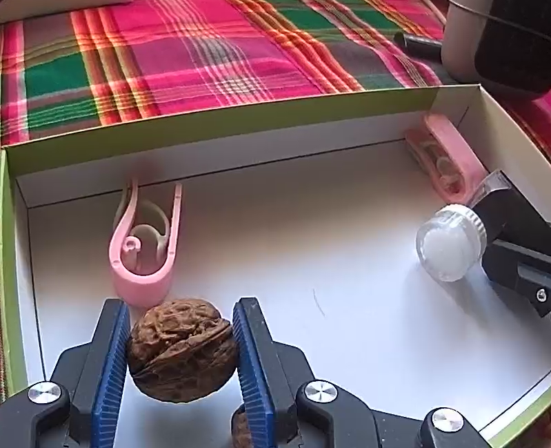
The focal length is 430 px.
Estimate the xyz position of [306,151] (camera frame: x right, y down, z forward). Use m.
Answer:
(0.015, -0.033, 0.195)

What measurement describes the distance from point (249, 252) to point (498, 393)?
0.392 ft

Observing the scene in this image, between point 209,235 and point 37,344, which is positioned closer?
point 37,344

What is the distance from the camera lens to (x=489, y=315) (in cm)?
16.8

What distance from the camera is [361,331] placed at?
15.2 centimetres

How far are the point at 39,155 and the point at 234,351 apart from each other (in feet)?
0.31

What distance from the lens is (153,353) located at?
0.338 ft

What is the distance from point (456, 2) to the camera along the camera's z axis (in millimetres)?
252

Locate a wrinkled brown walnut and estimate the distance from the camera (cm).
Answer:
[181, 350], 10.2 cm

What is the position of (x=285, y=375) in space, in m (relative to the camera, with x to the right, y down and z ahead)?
(0.003, 0.033, 0.090)

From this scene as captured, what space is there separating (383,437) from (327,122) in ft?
0.46

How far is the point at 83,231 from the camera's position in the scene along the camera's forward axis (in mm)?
150

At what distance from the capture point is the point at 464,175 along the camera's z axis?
0.608 feet

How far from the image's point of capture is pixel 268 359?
9.2cm

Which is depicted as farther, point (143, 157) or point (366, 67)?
point (366, 67)

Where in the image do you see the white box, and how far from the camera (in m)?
(352, 141), 0.203 m

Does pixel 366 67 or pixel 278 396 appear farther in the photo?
pixel 366 67

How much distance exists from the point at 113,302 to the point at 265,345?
4.4cm

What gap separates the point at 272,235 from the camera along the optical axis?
16.8 cm
